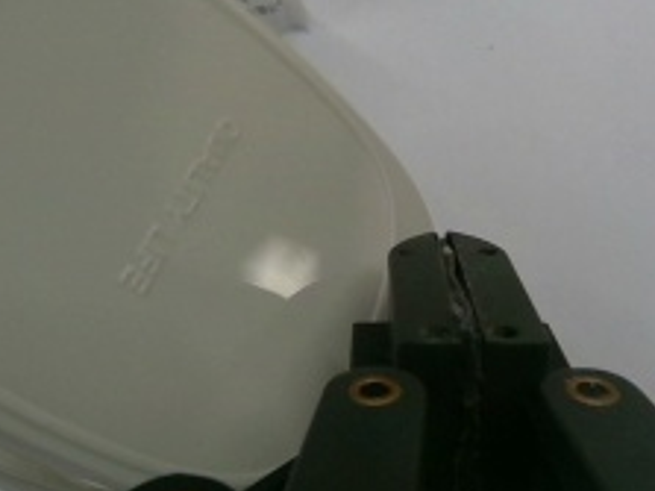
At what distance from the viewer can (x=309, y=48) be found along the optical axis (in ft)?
1.130

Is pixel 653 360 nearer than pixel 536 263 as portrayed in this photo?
Yes

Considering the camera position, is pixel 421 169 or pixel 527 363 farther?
pixel 421 169

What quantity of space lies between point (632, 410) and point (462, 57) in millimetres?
286

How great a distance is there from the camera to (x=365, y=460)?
0.199 ft

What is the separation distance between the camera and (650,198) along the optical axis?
0.838 feet

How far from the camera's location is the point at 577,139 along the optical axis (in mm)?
281

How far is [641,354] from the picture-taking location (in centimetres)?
21.5

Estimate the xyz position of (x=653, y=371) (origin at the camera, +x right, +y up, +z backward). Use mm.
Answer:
(113, -44, -211)

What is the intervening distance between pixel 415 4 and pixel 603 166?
15.2 cm

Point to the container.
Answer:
(16, 471)

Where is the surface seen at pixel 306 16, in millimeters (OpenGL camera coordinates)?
(-11, 127, -358)

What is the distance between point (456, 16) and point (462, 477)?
314mm

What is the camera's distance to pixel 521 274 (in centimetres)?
24.1

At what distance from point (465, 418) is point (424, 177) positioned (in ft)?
0.673

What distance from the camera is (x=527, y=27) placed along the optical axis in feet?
1.097

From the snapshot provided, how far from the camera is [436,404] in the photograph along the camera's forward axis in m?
0.080

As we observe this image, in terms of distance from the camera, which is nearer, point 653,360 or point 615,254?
point 653,360
